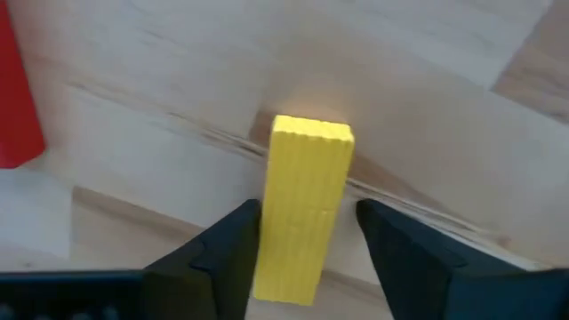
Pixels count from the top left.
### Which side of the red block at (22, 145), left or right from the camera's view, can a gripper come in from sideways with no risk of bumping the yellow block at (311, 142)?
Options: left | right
left

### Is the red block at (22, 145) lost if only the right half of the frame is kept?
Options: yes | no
yes

